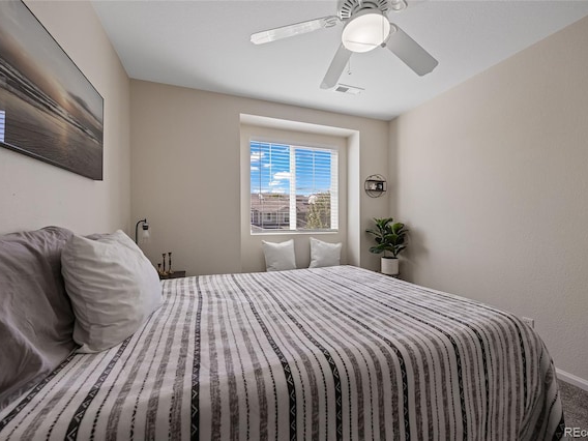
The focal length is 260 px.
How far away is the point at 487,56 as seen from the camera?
7.36 ft

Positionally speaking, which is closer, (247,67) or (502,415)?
(502,415)

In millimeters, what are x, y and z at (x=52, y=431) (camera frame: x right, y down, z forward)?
(-511, 446, 558)

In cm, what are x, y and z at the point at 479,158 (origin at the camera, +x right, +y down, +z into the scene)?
(187, -62, 253)

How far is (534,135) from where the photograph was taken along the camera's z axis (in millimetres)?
2095

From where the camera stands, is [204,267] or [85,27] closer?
[85,27]

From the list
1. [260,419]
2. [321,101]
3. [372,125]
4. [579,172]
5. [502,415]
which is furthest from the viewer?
[372,125]

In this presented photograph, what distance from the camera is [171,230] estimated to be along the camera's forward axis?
2793 mm

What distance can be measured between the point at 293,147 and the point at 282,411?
11.3ft

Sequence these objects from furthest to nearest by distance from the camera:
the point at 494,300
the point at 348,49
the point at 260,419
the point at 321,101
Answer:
1. the point at 321,101
2. the point at 494,300
3. the point at 348,49
4. the point at 260,419

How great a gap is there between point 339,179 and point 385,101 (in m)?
1.24

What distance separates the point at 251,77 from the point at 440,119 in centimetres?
219

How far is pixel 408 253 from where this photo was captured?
11.4 feet

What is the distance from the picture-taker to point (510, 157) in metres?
2.26

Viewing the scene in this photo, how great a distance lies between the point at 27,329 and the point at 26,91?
3.05 feet

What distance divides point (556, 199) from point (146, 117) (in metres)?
3.77

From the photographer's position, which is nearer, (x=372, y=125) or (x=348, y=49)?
(x=348, y=49)

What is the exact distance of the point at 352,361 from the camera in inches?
32.3

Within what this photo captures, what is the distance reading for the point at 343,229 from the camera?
3.98m

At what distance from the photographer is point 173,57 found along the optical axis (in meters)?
2.31

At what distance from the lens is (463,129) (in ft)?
8.84

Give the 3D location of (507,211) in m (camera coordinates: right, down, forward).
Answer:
(1.94, -0.08, 2.28)

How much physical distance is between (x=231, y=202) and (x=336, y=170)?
1.79m
